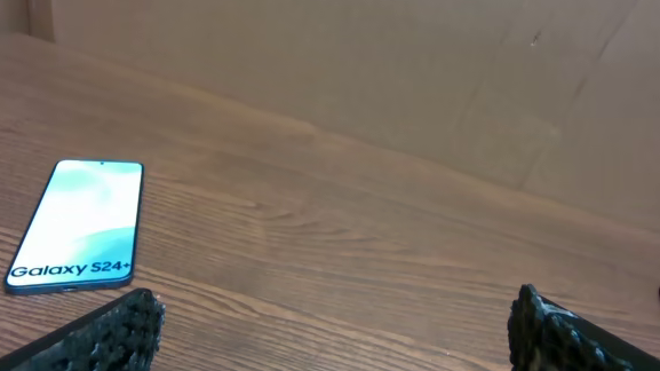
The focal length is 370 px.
How far away from the viewer does the surface at column 427, row 313 sit (mm)? No need to be exact. Answer: about 339mm
By how much does the camera's distance to the surface at column 297, row 165 exceed its distance to the surface at column 44, row 344 (mm)? No need to be exact. Answer: about 429mm
Depth to the surface at column 32, row 71, please. (Unit: mm) No need to be exact. Answer: about 513mm
Distance of the surface at column 631, row 257 from the lens (mm)? No need to be exact. Answer: about 538mm
What's the depth to the surface at column 631, row 115 (mm)? No need to be exact. Answer: about 560mm
